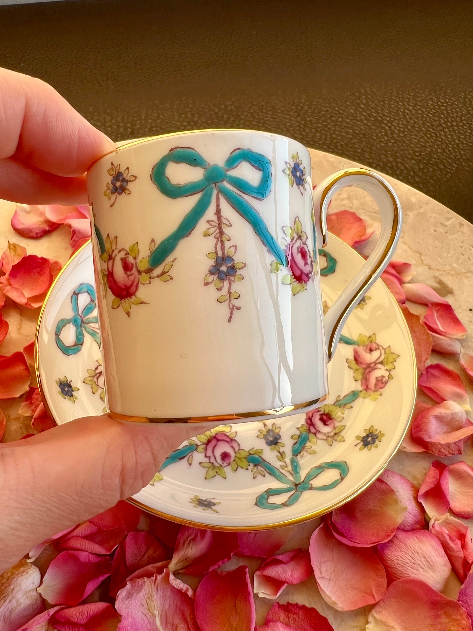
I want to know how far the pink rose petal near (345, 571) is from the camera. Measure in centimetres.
17.1 centimetres from the camera.
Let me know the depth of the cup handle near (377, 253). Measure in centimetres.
16.7 centimetres or so.
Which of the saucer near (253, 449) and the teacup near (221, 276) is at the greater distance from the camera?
Farther: the saucer
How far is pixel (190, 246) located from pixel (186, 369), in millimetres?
I'd say 26 millimetres.
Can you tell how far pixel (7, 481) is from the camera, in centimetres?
Estimated at 14.0 centimetres.
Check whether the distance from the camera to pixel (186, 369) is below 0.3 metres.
Yes
